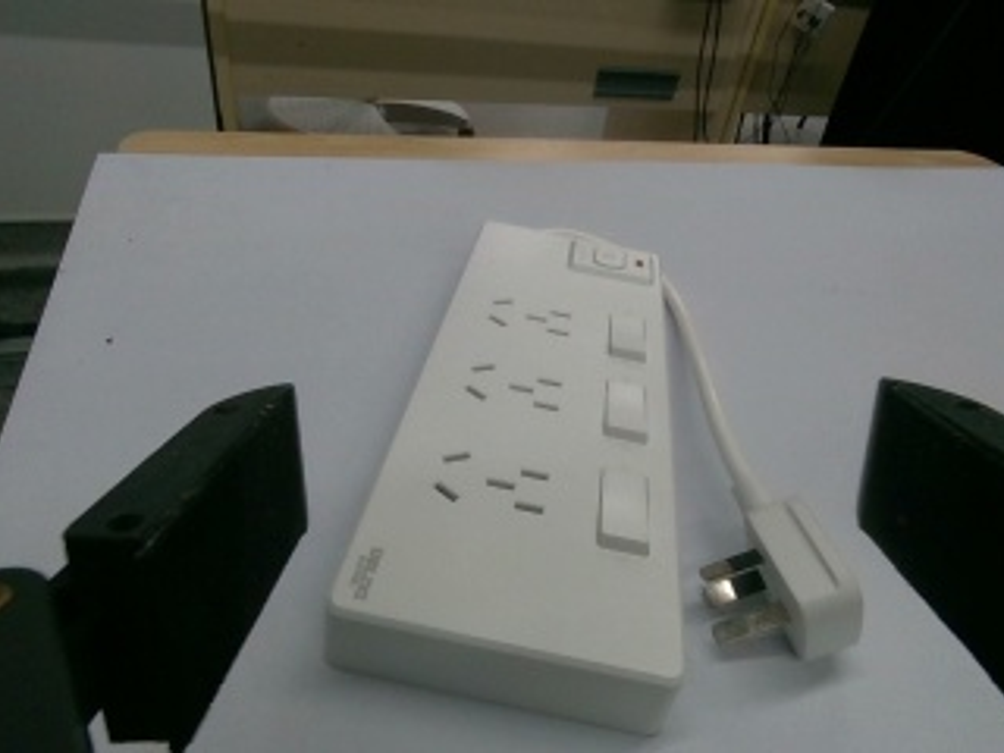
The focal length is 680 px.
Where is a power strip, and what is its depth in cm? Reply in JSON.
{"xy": [506, 600], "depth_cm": 16.7}
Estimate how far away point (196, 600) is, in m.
0.073
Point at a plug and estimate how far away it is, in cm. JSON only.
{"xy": [789, 585], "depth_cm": 17.6}
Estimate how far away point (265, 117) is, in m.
1.829
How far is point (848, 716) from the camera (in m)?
0.181
